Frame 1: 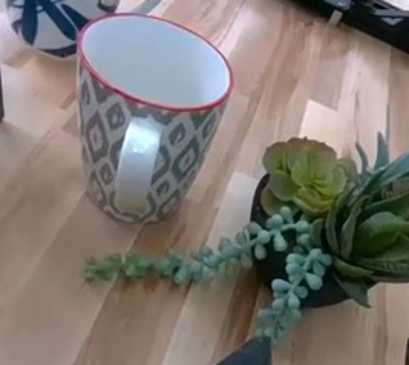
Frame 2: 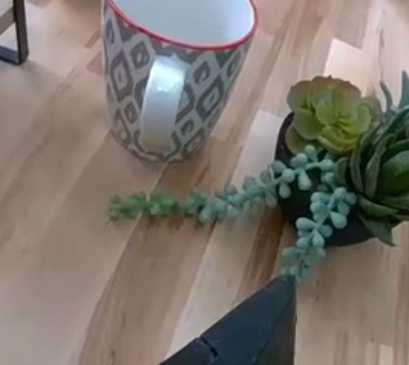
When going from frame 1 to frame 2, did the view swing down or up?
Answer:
down
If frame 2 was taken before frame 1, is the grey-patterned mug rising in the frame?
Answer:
no
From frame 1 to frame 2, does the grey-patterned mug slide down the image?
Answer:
no
